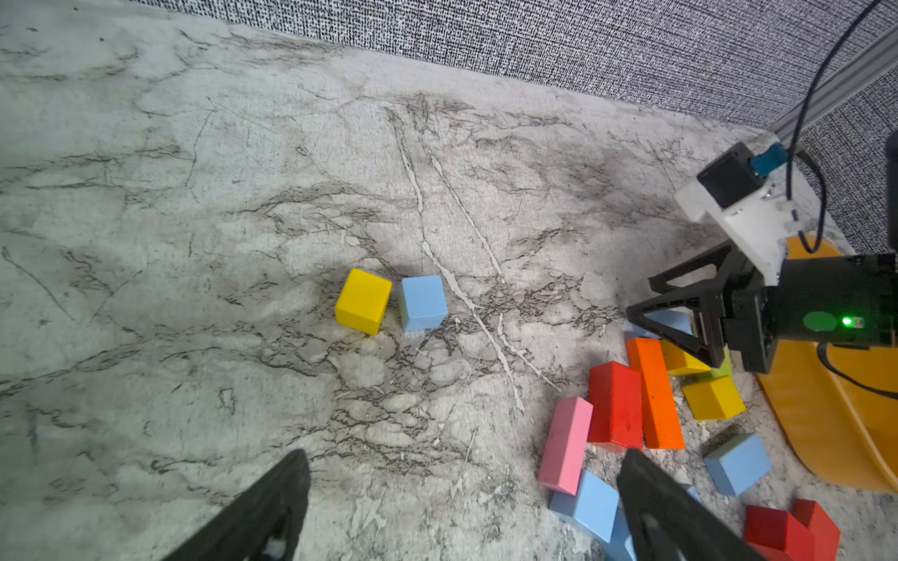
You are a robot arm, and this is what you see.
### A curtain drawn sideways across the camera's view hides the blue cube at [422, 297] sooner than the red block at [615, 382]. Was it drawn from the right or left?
Left.

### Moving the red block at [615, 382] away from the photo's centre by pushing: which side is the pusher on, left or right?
Left.

